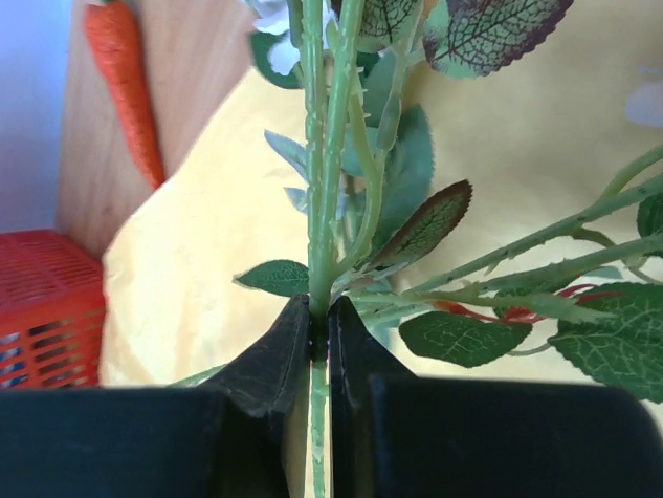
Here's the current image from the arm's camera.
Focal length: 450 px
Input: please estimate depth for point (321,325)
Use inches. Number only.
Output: 4.9
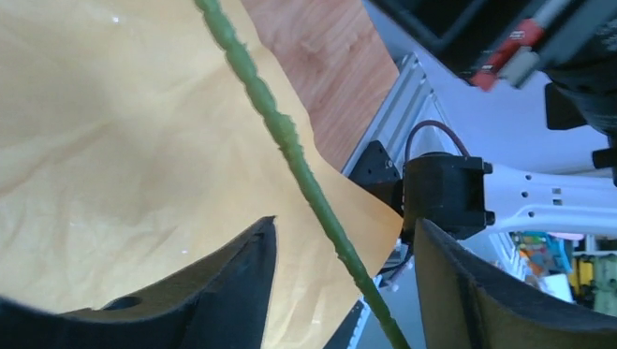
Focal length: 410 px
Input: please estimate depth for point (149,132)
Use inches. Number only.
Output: 11.9
